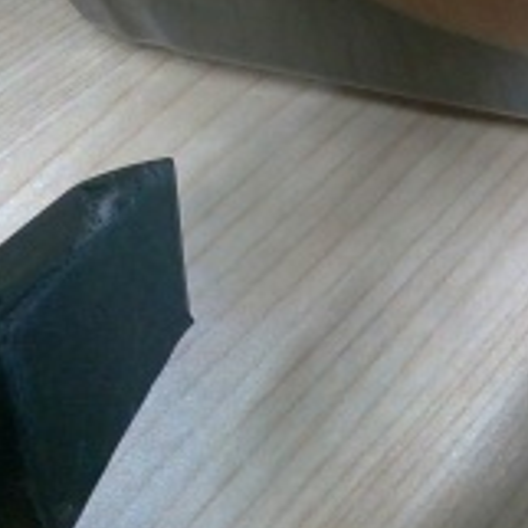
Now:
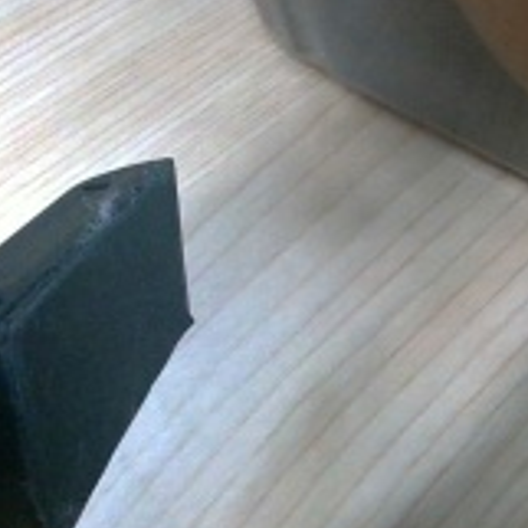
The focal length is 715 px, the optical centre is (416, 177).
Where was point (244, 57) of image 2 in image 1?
[39, 42]
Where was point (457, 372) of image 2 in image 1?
[251, 371]
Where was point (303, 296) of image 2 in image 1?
hidden
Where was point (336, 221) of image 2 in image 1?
hidden
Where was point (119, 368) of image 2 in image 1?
on the gripper
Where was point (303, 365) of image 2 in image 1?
hidden
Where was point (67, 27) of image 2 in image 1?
out of view
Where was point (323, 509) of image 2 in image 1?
out of view
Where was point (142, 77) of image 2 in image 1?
out of view
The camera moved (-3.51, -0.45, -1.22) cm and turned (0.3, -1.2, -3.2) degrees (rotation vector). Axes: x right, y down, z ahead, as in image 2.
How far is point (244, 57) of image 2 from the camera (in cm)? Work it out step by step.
Match in image 1: (39, 42)
Lens distortion: small
Corrected for the turn = (39, 42) rotated by (-0.3, 1.2, 3.2) degrees = (66, 27)
Disparity in x = 66 − 244 = -178 px
Pixels from centre = 66 − 416 = -350 px
Depth = (focal length × move right − pixels from centre × move ahead) / disparity = (715 × (-3.51) − (-350) × (-1.22)) / (-178) = (-2509.65 − 427) / (-178) = -2936.65 / (-178) = 16.5 cm
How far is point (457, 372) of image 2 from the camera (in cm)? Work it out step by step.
Match in image 1: (251, 371)
Lens distortion: small
Corrected for the turn = (251, 371) rotated by (-0.3, 1.2, 3.2) degrees = (256, 365)
Disparity in x = 256 − 457 = -201 px
Pixels from centre = 256 − 416 = -160 px
Depth = (focal length × move right − pixels from centre × move ahead) / disparity = (715 × (-3.51) − (-160) × (-1.22)) / (-201) = (-2509.65 − 195.2) / (-201) = -2704.85 / (-201) = 13.5 cm
